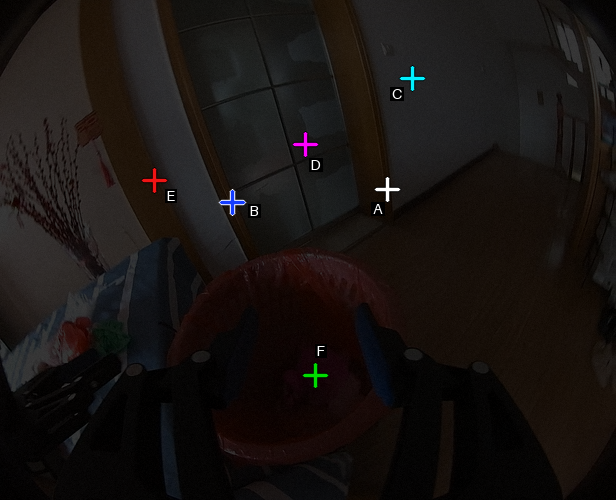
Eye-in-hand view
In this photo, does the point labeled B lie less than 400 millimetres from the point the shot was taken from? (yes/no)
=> no
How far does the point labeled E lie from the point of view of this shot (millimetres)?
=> 761 millimetres
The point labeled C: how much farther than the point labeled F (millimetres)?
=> 834 millimetres
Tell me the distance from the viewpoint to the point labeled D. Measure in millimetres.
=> 1386 millimetres
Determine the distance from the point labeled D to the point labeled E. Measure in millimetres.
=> 936 millimetres
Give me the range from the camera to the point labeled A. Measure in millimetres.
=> 1491 millimetres
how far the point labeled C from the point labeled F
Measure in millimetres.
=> 1801 millimetres
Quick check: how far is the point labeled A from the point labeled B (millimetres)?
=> 1023 millimetres
